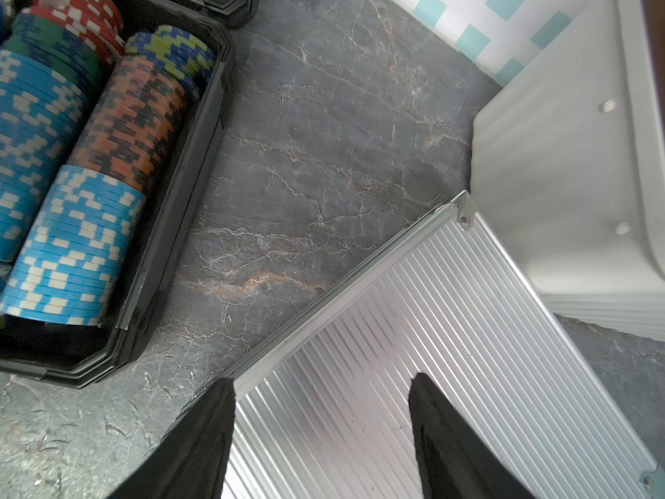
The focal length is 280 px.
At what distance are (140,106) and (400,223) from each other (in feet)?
0.643

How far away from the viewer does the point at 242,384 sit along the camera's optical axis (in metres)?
0.137

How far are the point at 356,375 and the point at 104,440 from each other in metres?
0.150

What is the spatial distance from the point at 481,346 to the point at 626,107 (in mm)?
137

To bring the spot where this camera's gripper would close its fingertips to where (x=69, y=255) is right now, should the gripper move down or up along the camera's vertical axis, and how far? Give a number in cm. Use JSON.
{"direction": "up", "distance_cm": 4.5}

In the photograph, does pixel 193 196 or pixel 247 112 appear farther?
pixel 247 112

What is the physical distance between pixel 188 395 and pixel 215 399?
0.363 feet

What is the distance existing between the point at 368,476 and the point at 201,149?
0.202 meters

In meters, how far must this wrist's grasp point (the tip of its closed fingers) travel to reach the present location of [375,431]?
0.081

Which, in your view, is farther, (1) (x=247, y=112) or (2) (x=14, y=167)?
(1) (x=247, y=112)

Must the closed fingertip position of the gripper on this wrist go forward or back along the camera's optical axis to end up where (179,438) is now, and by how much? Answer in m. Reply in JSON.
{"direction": "back", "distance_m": 0.026}

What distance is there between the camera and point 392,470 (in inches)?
6.20

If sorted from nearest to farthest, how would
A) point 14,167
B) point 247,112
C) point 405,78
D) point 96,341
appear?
point 14,167
point 96,341
point 247,112
point 405,78

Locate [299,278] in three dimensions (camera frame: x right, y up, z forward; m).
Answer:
(-0.025, -0.020, 0.208)

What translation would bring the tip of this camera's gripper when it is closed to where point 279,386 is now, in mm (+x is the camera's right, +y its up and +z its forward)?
(-24, -18, 50)

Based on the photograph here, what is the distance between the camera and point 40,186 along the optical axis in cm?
13.9

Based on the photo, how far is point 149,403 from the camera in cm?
16.7

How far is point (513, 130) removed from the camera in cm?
21.9

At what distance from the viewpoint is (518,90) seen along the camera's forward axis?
225 mm

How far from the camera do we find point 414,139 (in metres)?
0.262

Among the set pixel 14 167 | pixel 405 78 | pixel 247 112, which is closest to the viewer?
pixel 14 167

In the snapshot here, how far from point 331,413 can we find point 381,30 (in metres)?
0.318

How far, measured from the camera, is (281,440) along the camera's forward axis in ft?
0.472

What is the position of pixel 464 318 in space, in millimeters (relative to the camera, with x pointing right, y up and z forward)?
(81, -39, 179)

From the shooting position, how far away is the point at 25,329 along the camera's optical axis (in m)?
0.154

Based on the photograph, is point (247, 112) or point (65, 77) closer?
point (65, 77)

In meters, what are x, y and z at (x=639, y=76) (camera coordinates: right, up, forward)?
(0.146, 0.077, 0.138)
